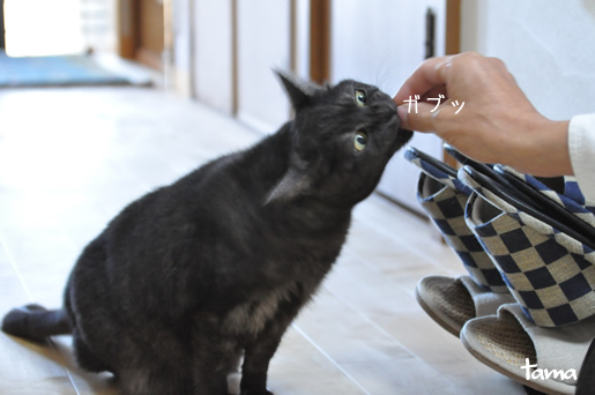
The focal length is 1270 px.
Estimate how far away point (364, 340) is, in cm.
134.1
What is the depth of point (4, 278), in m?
1.490
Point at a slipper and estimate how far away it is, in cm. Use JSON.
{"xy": [452, 217], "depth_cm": 118.9}
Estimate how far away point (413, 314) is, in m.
1.413
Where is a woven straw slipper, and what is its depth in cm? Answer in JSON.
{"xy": [456, 300], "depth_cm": 121.5}
